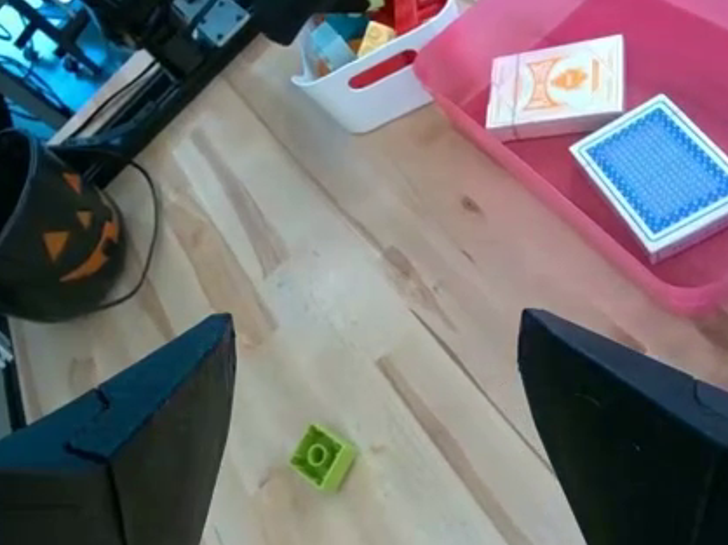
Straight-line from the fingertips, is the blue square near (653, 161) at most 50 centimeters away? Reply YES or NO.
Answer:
YES
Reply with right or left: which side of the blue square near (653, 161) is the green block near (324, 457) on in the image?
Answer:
left
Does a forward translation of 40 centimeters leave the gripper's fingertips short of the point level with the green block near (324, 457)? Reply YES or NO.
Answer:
NO
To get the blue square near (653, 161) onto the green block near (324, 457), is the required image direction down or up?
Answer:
down
